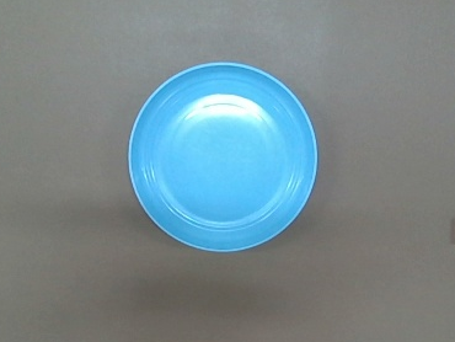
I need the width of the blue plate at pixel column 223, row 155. 198mm.
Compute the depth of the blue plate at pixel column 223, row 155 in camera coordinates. 517mm.
